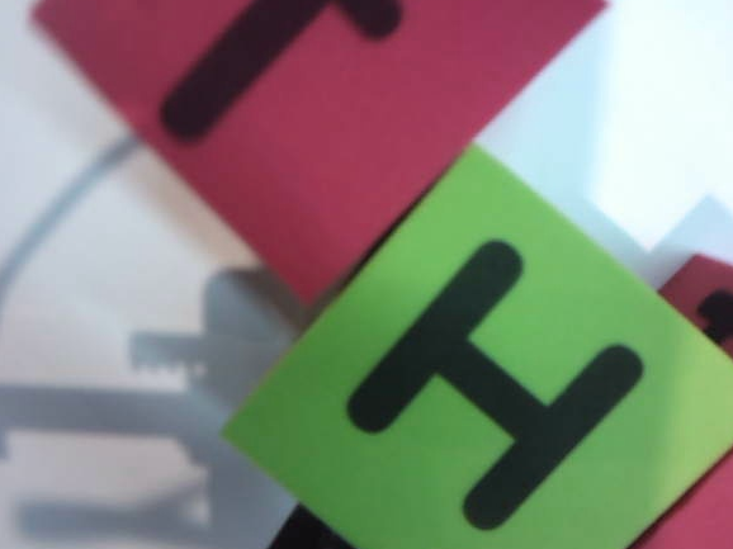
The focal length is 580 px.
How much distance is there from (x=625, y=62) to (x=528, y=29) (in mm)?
57

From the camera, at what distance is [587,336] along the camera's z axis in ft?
0.23

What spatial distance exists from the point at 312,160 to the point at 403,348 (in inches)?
1.02

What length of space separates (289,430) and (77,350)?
8.1cm

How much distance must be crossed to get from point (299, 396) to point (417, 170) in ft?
0.10

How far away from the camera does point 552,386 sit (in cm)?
7.2

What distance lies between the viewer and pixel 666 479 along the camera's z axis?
7.3 centimetres

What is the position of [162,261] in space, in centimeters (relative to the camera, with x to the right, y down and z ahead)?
(-4.4, -0.3, 12.8)

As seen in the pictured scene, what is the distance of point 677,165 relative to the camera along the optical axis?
11.4 cm

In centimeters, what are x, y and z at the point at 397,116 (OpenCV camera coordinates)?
(0.4, -1.9, 6.8)

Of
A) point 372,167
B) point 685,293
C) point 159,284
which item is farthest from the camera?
point 159,284

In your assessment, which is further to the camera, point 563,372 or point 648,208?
point 648,208

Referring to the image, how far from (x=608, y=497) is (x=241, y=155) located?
63 millimetres

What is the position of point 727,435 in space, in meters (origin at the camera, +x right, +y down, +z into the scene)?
(0.045, 0.020, 0.071)

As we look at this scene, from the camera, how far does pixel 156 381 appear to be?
0.13 metres

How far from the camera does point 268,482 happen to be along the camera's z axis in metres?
0.14

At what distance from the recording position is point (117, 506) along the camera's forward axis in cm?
14.0

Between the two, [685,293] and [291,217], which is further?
[685,293]

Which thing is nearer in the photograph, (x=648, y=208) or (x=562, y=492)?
(x=562, y=492)

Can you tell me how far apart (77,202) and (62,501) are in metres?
0.07

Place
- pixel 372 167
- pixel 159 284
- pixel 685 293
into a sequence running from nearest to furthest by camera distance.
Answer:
pixel 372 167 → pixel 685 293 → pixel 159 284

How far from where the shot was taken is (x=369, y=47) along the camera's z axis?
67 millimetres

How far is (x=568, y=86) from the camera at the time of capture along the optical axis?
0.371 ft
